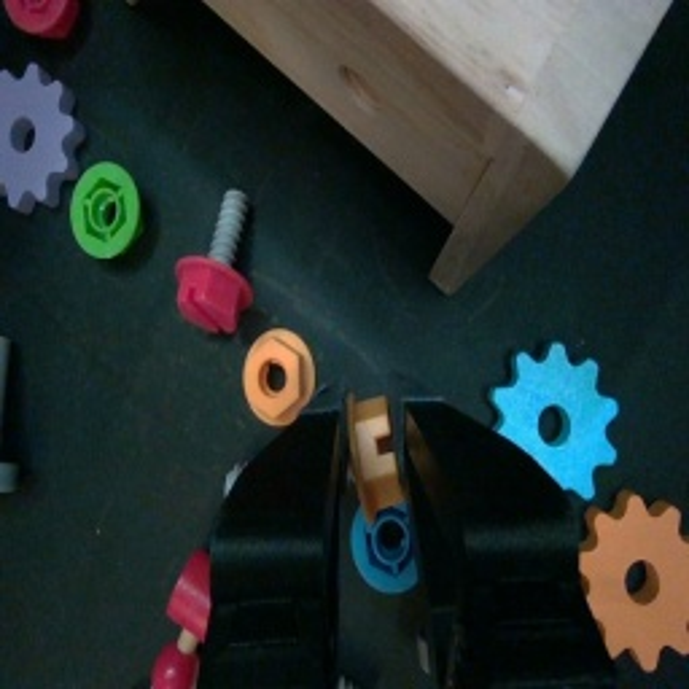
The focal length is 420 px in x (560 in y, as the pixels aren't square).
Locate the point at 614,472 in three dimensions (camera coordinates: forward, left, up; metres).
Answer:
(0.167, -0.107, -0.039)

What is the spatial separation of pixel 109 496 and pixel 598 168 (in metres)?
0.238

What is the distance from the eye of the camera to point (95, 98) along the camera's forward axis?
0.665ft

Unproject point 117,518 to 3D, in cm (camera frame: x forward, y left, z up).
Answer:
(18.8, 10.3, -5.9)

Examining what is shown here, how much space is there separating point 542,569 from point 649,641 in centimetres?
13.3

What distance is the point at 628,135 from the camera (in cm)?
17.5

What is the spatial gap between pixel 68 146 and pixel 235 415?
0.126 metres

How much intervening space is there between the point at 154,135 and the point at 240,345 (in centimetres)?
8.7

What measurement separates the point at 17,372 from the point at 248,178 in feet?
0.425

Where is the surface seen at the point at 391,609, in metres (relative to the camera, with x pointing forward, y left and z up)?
(0.172, -0.018, -0.082)

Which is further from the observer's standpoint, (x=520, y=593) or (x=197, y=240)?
(x=197, y=240)

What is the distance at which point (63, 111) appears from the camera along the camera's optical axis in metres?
0.199

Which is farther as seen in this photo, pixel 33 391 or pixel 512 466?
pixel 33 391

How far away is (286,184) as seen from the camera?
0.620 ft

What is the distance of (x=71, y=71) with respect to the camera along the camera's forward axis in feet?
0.672

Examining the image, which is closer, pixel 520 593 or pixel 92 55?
pixel 520 593

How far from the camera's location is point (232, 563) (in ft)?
0.230

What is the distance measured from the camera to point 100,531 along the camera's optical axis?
188 mm

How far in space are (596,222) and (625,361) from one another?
0.045 m

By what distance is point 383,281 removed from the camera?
0.181m

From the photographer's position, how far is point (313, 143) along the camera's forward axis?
0.189 meters
